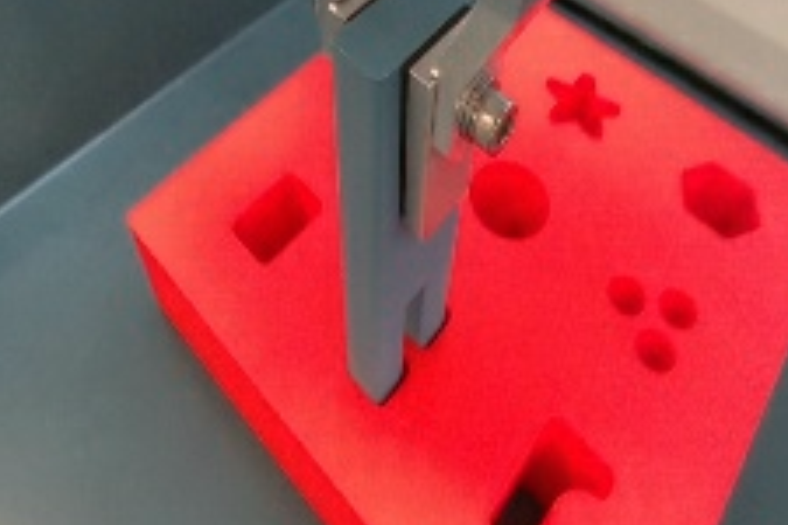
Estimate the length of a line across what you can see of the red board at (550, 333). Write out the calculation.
Physical span ≈ 24.1 cm
Opposite edges: (320, 510), (776, 162)
Span in pixels = √((776 − 320)² + (510 − 162)²) = 574 px
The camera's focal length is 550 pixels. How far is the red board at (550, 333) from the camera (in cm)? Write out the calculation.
Distance from the camera = focal length × physical span ÷ span in pixels = 550 × 24.1 ÷ 574 = 23.1 cm
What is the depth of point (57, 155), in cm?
31.7
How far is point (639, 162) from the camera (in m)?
0.254
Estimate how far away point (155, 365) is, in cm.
26.0
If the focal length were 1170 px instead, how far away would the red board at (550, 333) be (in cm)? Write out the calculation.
Distance from the camera = focal length × physical span ÷ span in pixels = 1170 × 24.1 ÷ 574 = 49.1 cm
